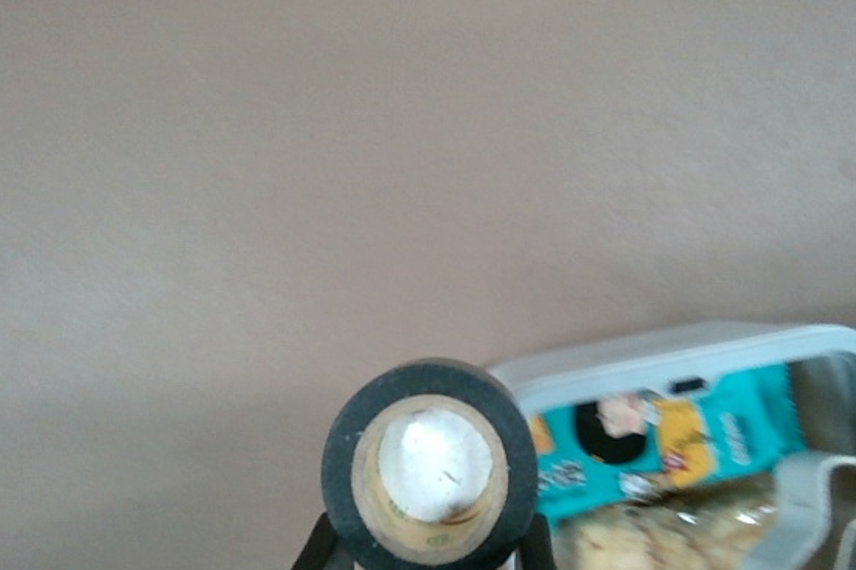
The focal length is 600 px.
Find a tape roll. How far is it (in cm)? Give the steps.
Pixel: (428, 454)
Endpoints: (328, 511), (532, 443)
Span in the image = sqrt((532 - 328)^2 + (511 - 443)^2) = 215 px
True span ≈ 5.0 cm
Distance = focal length * true span / span in the image = 600 * 5.0 / 215 = 14.0 cm
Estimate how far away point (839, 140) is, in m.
0.33
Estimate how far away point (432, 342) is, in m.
0.32
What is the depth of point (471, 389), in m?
0.14
